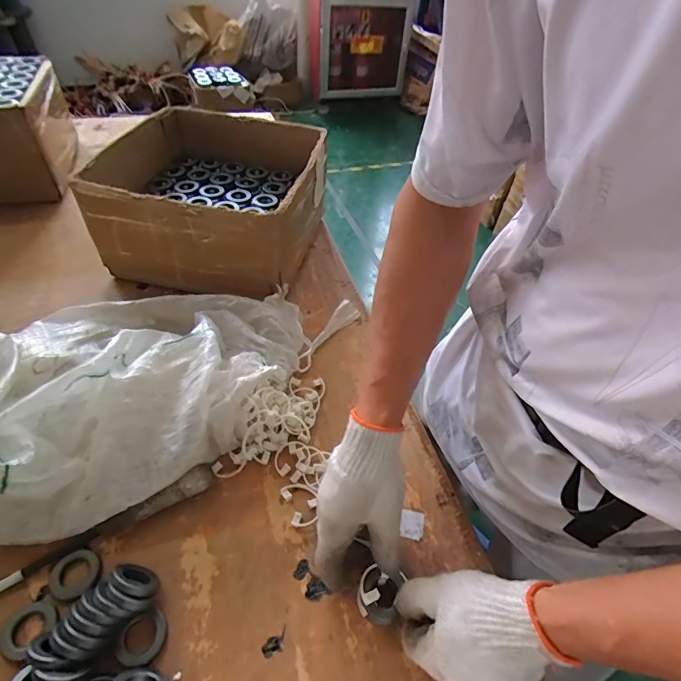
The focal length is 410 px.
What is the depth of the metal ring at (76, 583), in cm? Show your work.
Edges: (50, 594), (98, 556)
True size ~ 6.0 cm
Size in pixels = sqrt((98 - 50)**2 + (594 - 556)**2) = 61 px
Depth = focal length * true size / size in pixels = 410 * 6.0 / 61 = 40.3 cm
